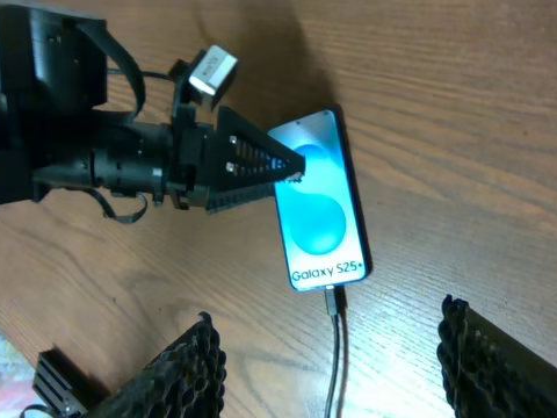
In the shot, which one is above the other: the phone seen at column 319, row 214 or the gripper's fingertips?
The phone seen at column 319, row 214.
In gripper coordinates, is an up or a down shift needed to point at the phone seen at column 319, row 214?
Down.
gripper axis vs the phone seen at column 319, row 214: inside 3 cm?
No.
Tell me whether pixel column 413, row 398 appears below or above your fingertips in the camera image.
Below.
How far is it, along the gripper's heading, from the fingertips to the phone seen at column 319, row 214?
23.3 cm.
